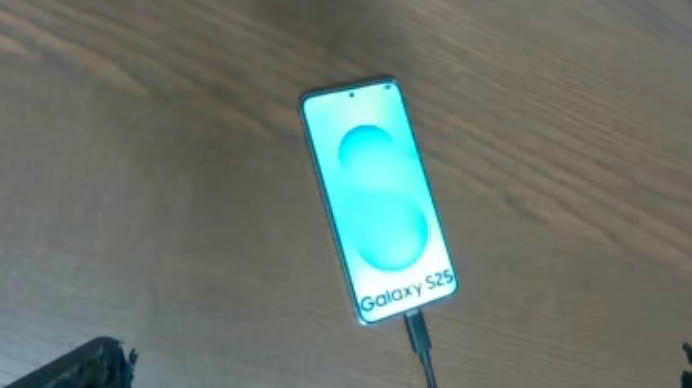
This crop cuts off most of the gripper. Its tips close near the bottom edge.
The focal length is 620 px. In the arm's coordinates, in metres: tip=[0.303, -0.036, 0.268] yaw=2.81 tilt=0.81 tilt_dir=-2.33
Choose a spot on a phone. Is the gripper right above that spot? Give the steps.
Phone: pixel (383, 212)
Going straight down, the gripper lands at: (201, 335)
Gap right in the picture ≈ 0.101 m
Gap up in the picture ≈ 0.075 m
Picture right, in the arm's axes = (cos(yaw), sin(yaw)) = (cos(2.81), sin(2.81)) = (-0.946, 0.326)
Picture up, in the arm's axes = (-sin(yaw), cos(yaw)) = (-0.326, -0.946)
Move = gap right × picture right + gap up × picture up = 0.101 × (-0.946, 0.326) + 0.075 × (-0.326, -0.946) = (-0.120, -0.038) m
New position = tip + move = (0.303, -0.036) + (-0.120, -0.038) = (0.183, -0.074) m
Distance to move = √((-0.120)² + (-0.038)²) = 0.126 m
Lined up (within 0.02 m)? 0.126 ≥ 0.02, so no
